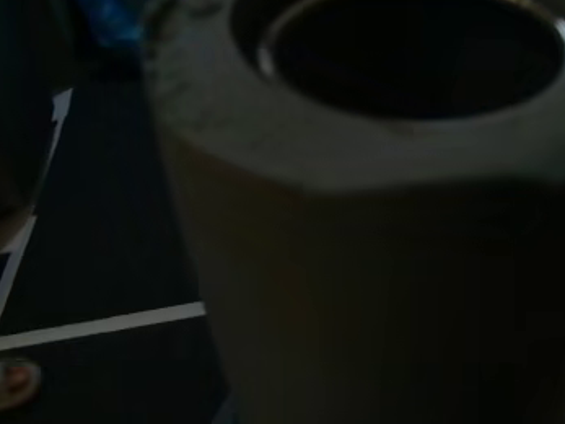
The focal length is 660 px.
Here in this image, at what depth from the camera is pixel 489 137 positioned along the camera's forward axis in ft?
0.14

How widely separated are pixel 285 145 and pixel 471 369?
0.02 m

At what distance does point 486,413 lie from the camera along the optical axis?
51 mm

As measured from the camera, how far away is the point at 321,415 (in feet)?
0.17

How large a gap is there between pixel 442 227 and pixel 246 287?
0.01 meters

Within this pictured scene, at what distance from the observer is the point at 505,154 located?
41mm

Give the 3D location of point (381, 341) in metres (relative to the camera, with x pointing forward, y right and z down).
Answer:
(0.046, 0.007, 0.009)

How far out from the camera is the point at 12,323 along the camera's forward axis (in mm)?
1196

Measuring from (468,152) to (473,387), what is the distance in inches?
0.74

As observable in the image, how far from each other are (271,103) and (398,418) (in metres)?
0.03

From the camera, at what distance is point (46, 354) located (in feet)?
3.69

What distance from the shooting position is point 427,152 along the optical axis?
0.04 metres

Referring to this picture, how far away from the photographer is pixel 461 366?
0.05 meters

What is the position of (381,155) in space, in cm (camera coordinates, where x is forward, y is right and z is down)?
(4.1, 0.6, -0.4)

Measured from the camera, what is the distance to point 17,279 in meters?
1.29

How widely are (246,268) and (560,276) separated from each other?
2.2 centimetres

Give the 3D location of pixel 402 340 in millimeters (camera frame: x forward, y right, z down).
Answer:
(45, 8, 9)

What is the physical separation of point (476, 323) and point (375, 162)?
0.01 m
